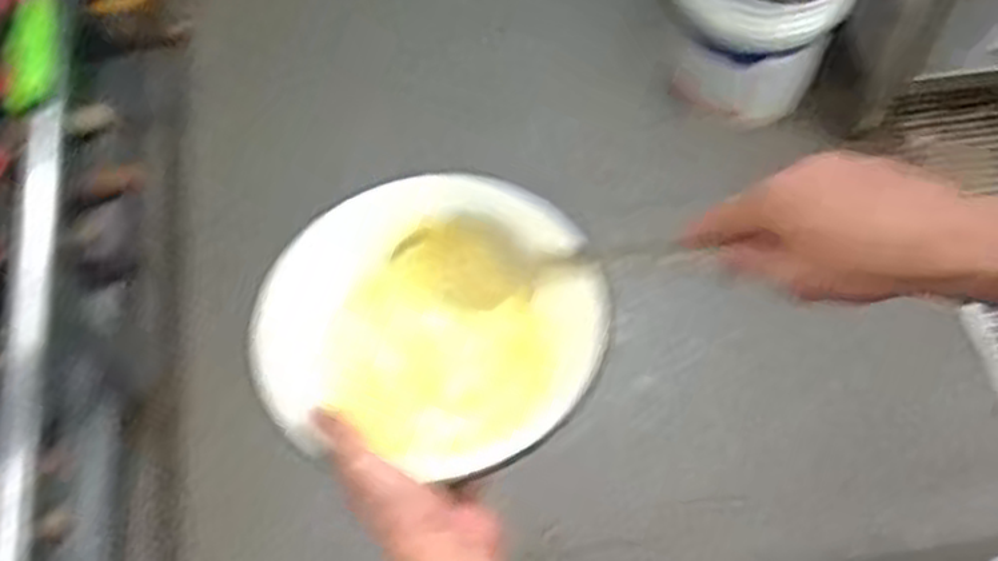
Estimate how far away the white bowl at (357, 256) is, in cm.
64.3
